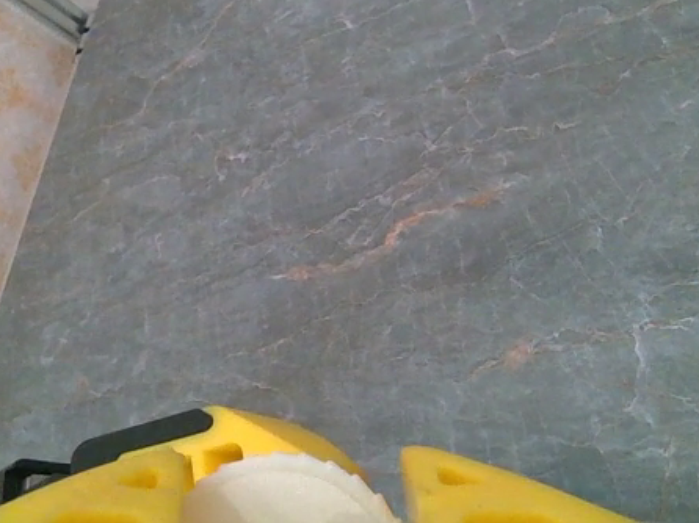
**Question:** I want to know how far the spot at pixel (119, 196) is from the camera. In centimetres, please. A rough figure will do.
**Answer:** The camera is 57 centimetres from the spot at pixel (119, 196).

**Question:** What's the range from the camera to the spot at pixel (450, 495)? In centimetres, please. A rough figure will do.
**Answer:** About 8 centimetres from the camera.

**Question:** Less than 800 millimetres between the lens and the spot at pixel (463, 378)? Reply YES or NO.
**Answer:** YES

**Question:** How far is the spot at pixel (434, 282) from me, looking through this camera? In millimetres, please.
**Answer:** Around 391 millimetres.

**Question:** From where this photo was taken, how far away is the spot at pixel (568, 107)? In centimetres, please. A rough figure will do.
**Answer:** 38 centimetres, roughly.

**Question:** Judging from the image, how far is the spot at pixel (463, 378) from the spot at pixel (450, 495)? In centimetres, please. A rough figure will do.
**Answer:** Approximately 30 centimetres.

